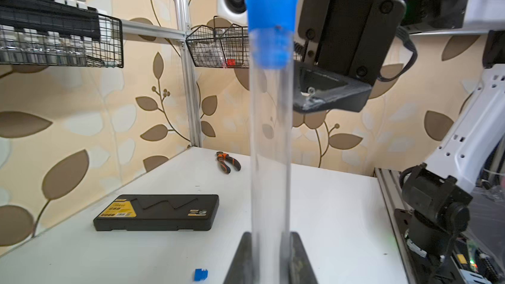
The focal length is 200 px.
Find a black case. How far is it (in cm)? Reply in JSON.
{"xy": [157, 213], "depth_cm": 43.6}
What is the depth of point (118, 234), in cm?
41.4
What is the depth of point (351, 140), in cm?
69.8
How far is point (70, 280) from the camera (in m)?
0.329
